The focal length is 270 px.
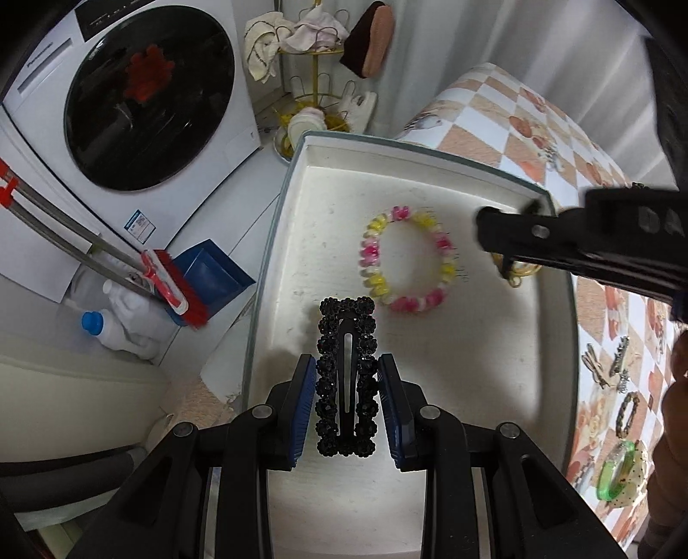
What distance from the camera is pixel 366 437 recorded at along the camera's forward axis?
111 mm

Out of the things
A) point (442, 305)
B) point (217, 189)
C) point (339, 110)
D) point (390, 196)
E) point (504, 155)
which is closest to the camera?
point (442, 305)

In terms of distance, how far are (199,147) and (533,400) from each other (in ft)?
2.892

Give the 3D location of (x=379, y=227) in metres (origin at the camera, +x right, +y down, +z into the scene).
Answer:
(0.022, -0.044, 0.172)

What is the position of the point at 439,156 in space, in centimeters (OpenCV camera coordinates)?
(6.8, -10.0, 16.8)

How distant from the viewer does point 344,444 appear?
0.360 feet

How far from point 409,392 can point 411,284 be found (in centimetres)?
8.7

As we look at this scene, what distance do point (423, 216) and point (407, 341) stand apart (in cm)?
8.7

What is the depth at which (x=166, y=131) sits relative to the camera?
458 millimetres

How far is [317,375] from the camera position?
123 millimetres

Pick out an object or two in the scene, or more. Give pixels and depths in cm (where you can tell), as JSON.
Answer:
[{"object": "green bangle", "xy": [619, 473]}, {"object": "black beaded snap hair clip", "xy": [346, 379], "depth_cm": 11.9}, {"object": "washing machine", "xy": [142, 99]}, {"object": "white tray", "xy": [301, 207], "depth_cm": 17.8}]

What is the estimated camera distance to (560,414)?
0.393ft

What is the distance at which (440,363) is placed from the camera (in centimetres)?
15.2

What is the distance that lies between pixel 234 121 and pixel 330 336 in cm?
84.8

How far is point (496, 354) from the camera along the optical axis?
15.6 cm

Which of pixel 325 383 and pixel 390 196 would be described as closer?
pixel 325 383

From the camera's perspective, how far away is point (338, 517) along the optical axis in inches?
4.73

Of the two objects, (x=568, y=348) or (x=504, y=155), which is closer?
(x=568, y=348)
